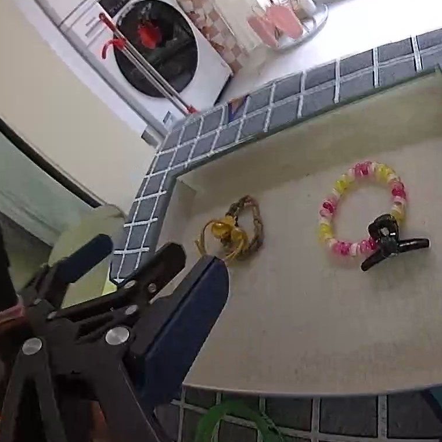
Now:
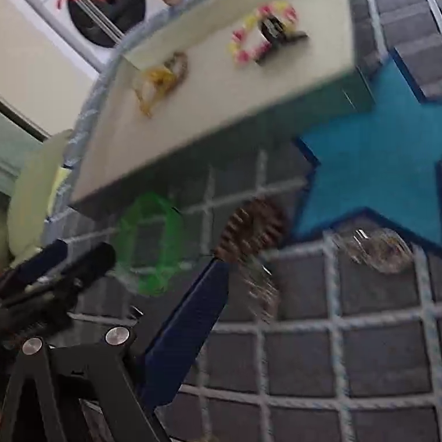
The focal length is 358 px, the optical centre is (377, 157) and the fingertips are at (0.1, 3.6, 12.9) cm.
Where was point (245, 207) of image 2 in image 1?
out of view
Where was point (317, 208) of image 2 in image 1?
out of view
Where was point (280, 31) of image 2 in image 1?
[392, 237]
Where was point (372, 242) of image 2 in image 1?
out of view
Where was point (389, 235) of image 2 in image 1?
out of view
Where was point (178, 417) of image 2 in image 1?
out of view
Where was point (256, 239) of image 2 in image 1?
out of view
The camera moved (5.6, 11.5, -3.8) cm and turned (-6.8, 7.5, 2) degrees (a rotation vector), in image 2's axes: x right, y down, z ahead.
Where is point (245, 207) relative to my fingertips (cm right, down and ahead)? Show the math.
In image 1: out of view, so can't triangulate
Depth by eye: about 19.1 cm
Right of the camera: about -7.4 cm
Down from the camera: about 2.8 cm
From the fingertips = (right, down, depth) - fingertips = (-7.4, 2.8, 19.1) - (0.1, 3.6, 12.9) = (-7.5, -0.8, 6.2) cm
Between the fingers? no
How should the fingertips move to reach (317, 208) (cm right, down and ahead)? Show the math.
In image 1: out of view, so can't triangulate
Depth by eye: about 18.5 cm
Right of the camera = (x - centre x) * depth / focal length = (317 - 377) * 18.5 / 358 = -3.1 cm
Down from the camera = (y - centre y) * depth / focal length = (208 - 157) * 18.5 / 358 = 2.6 cm
From the fingertips = (right, down, depth) - fingertips = (-3.1, 2.6, 18.5) - (0.1, 3.6, 12.9) = (-3.2, -1.0, 5.6) cm
Between the fingers? no
